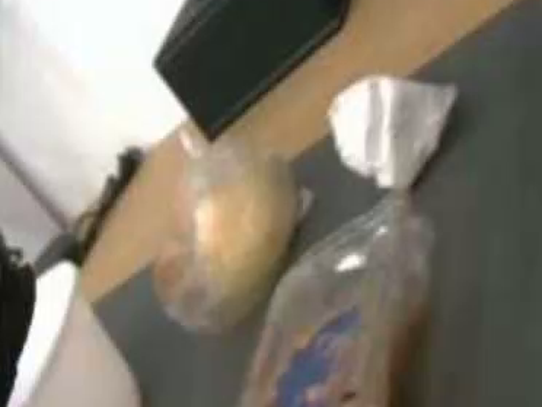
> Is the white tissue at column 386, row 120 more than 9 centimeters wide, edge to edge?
Nope
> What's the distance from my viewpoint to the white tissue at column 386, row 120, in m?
Around 0.418 meters
